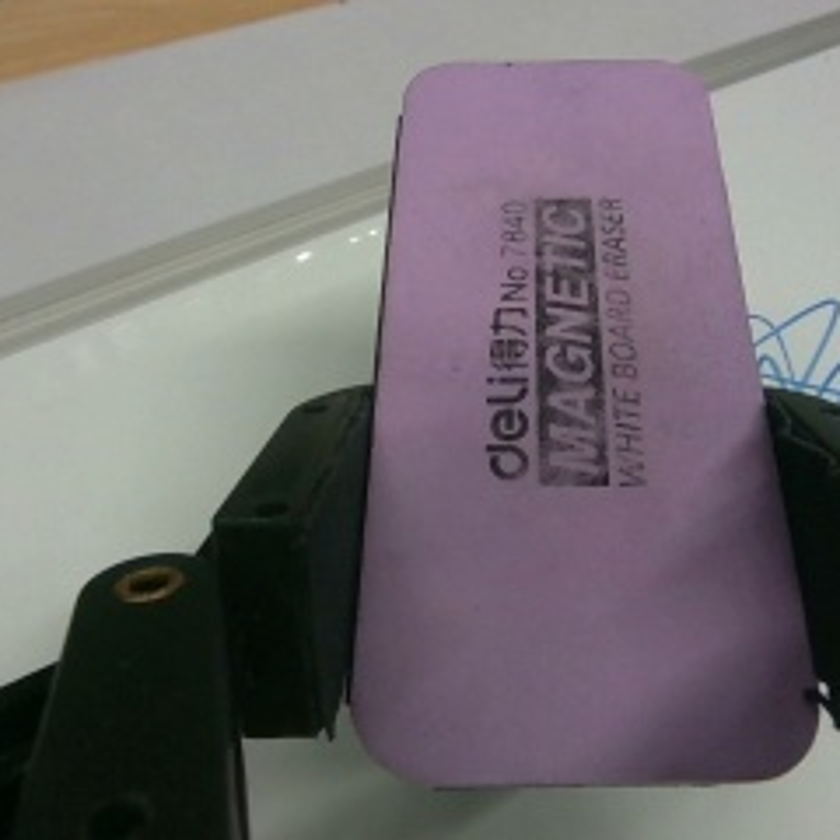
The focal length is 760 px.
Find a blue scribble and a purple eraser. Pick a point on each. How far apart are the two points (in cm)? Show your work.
Blue scribble: pixel (834, 376), depth ≈ 20.2 cm
Purple eraser: pixel (582, 638), depth ≈ 8.1 cm
Gap across the image ≈ 8.8 cm
Depth gap = 20.2 − 8.1 = 12.1 cm
Distance = √(gap across the image² + depth gap²) = √(8.8² + 12.1²) = 15.0 cm
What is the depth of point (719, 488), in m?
0.086
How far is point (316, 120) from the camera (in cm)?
25.3
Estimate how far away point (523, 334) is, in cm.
9.3
